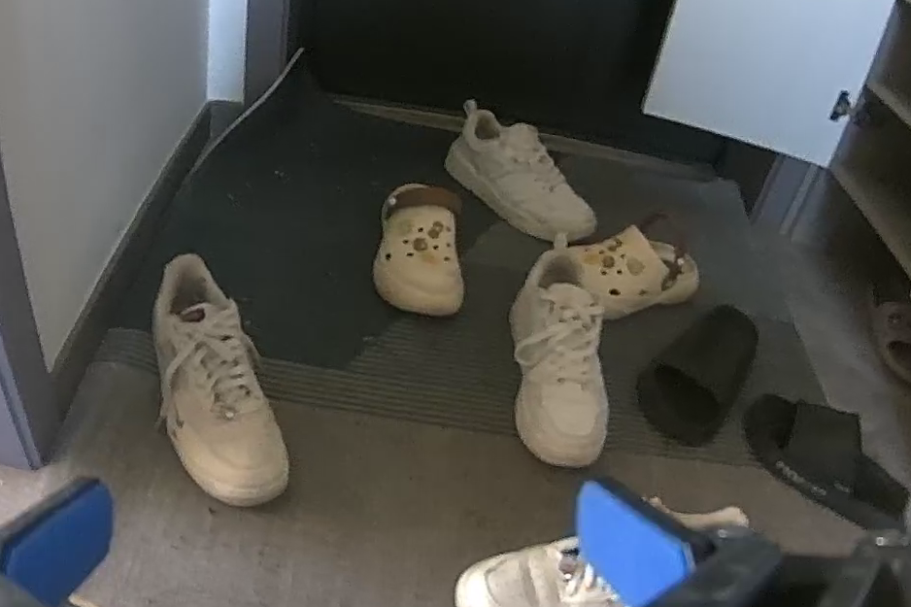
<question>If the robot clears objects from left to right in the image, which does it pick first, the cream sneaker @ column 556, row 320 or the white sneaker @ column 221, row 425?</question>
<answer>the white sneaker</answer>
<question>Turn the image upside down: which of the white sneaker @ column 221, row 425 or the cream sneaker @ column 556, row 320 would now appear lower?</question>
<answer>the cream sneaker</answer>
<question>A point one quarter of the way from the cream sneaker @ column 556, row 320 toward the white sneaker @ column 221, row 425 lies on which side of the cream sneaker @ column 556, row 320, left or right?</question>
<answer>left</answer>
